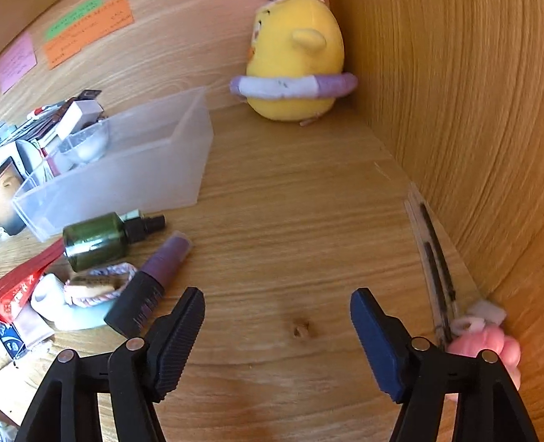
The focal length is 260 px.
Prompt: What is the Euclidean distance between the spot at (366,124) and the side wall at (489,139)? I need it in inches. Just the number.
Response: 8.5

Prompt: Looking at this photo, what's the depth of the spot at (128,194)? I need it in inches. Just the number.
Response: 8.6

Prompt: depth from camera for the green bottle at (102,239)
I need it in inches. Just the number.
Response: 6.9

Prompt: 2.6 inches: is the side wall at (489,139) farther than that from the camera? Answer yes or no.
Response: Yes.

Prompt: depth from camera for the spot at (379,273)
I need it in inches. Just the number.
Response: 6.2

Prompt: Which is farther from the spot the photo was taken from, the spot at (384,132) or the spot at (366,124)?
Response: spot at (366,124)

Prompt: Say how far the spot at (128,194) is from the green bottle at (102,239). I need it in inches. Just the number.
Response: 2.3

